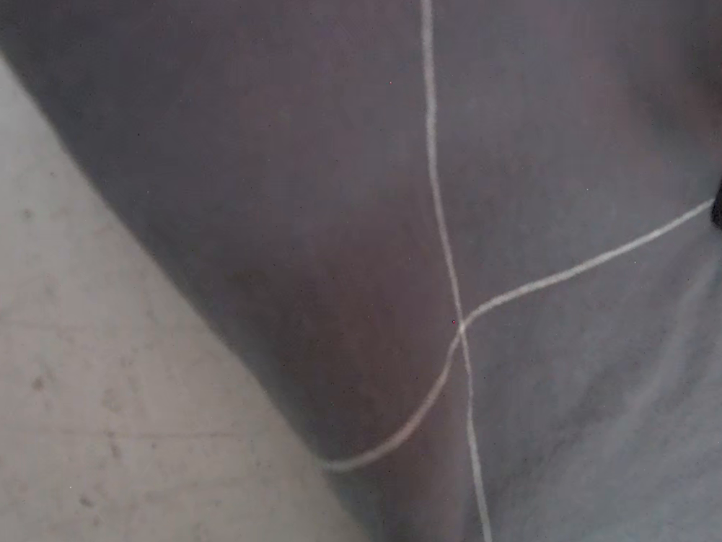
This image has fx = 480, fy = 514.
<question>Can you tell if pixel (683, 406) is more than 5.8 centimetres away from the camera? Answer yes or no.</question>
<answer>Yes</answer>
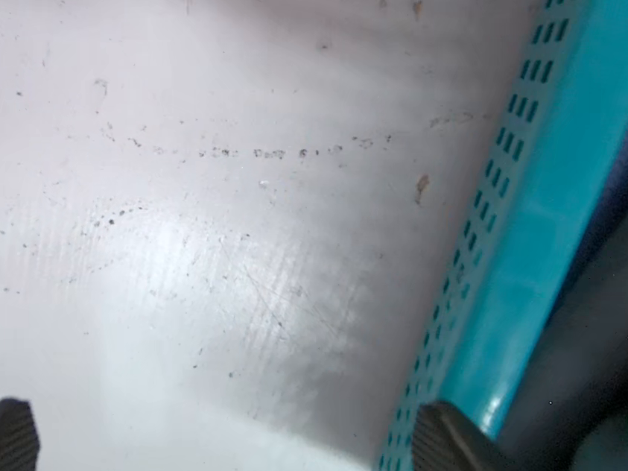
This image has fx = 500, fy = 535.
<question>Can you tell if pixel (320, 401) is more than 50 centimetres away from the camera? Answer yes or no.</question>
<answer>No</answer>
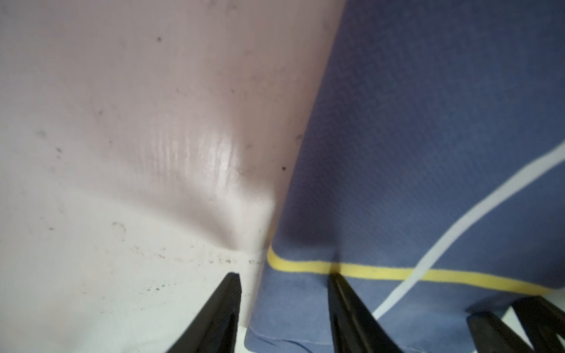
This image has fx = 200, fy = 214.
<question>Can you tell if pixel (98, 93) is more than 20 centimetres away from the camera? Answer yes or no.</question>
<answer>No</answer>
